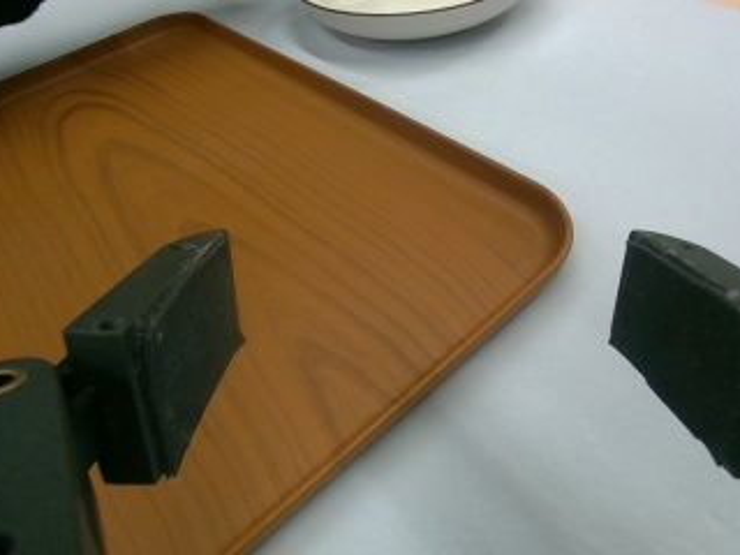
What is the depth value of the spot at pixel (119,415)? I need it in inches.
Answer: About 2.9 in
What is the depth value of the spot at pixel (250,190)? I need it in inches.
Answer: About 10.2 in
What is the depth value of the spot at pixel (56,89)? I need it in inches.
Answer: About 14.5 in
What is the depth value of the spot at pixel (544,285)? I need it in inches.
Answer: About 7.4 in
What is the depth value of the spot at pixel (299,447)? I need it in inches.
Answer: About 6.5 in
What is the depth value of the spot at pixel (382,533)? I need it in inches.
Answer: About 5.8 in
